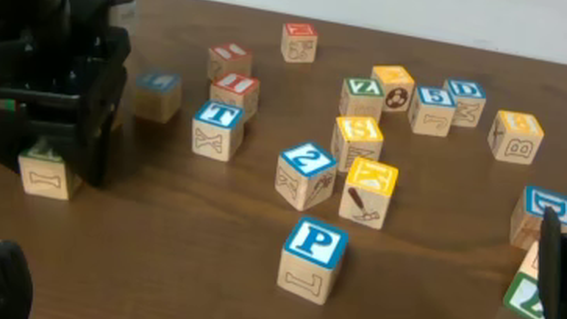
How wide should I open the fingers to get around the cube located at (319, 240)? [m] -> 0.031
